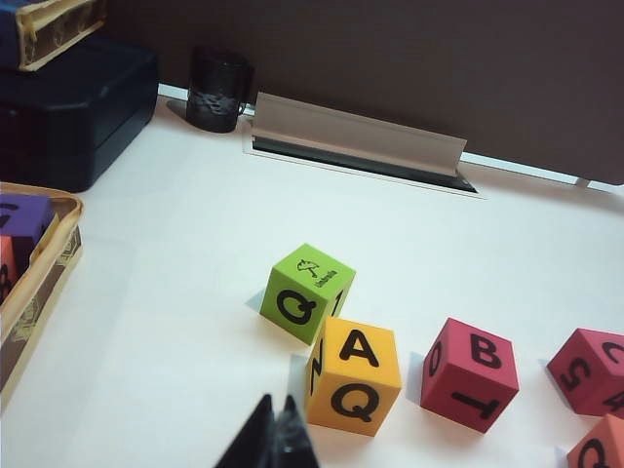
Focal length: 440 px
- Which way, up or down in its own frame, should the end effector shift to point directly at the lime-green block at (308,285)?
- Move the gripper down.
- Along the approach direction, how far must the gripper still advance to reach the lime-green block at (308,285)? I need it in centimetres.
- Something like 20.8 centimetres.
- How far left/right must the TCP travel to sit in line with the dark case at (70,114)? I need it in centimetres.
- Best guess: 21.3 centimetres to the left.
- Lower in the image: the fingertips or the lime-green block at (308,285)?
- In the image, the fingertips appear lower than the lime-green block at (308,285).
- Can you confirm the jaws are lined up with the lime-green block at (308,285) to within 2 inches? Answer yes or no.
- No
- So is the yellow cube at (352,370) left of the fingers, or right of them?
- I'm going with right.
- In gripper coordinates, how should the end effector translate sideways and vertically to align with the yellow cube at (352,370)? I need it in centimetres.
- Move 2.8 centimetres to the right and 12.7 centimetres down.
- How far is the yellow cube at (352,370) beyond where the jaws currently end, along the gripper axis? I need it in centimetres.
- Roughly 13.4 centimetres ahead of the tips.
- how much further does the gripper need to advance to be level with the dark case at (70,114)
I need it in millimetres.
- Still 325 millimetres.
